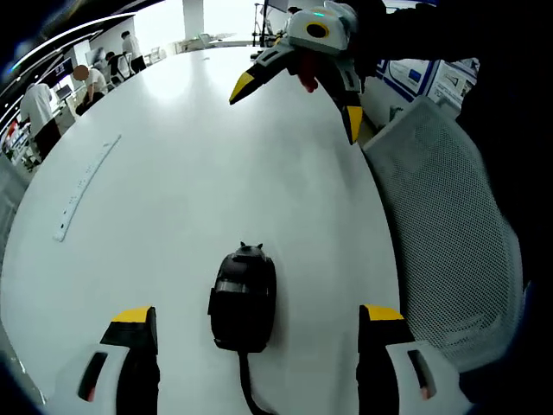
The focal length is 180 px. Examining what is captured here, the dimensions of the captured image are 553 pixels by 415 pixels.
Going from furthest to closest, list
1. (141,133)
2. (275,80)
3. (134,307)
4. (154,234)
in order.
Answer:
(275,80) → (141,133) → (154,234) → (134,307)

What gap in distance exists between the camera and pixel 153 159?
0.285 metres

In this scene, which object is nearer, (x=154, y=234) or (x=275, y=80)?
(x=154, y=234)

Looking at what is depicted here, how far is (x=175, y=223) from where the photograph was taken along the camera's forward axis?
226mm

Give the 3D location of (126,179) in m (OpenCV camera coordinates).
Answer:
(-0.258, -0.076, 0.261)

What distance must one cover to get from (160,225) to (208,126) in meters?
0.233

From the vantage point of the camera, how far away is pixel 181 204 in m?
0.241

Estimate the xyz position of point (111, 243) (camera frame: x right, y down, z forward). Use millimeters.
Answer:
(-233, 34, 203)

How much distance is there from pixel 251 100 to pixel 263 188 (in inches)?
11.90

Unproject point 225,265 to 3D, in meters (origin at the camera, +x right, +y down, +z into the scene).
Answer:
(-0.031, 0.034, 0.134)

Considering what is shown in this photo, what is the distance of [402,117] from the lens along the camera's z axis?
23.7 cm

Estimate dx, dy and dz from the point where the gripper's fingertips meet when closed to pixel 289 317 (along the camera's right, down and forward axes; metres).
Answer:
(0.021, 0.048, 0.066)

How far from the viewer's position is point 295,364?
6.08 inches

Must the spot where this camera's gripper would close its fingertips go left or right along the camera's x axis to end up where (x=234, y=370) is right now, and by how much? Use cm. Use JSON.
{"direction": "left", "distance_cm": 3.8}

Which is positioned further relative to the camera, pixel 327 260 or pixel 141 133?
pixel 141 133

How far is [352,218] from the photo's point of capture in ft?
0.813

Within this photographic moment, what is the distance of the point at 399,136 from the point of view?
0.252m

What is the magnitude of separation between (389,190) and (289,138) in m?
0.214

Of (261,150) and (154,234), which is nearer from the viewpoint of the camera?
(154,234)

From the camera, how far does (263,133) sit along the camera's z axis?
328 mm

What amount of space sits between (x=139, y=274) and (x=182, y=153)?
0.218 meters

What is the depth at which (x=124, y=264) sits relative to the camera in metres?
0.191

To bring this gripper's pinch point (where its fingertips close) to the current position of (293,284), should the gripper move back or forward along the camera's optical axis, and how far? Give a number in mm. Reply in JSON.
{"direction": "forward", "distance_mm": 84}

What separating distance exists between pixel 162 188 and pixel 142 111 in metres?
0.388

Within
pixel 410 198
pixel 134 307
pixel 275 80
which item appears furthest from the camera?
pixel 275 80

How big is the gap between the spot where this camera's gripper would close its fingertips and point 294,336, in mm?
92

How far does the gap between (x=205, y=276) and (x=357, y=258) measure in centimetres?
19.2
